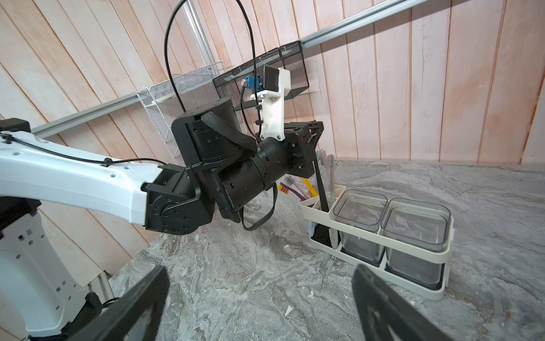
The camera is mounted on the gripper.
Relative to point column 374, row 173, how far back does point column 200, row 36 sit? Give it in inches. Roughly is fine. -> 11in.
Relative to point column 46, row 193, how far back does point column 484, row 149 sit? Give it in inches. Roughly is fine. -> 9in.
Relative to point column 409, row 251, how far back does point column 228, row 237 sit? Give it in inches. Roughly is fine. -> 12in.
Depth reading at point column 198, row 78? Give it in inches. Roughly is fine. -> 29in.
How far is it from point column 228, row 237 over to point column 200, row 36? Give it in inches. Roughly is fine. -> 31in.
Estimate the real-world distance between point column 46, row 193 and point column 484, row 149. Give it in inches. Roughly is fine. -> 33in.
